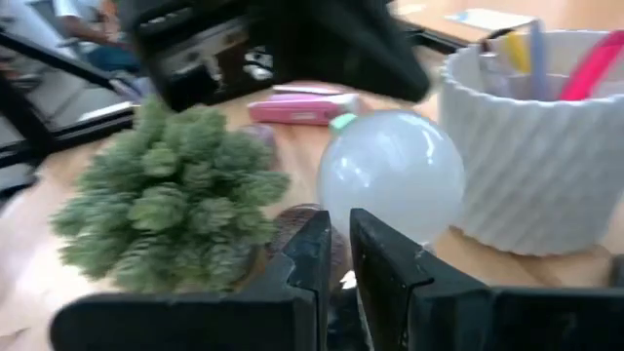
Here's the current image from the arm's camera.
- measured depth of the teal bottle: teal bottle not found
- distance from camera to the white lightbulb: 121 mm
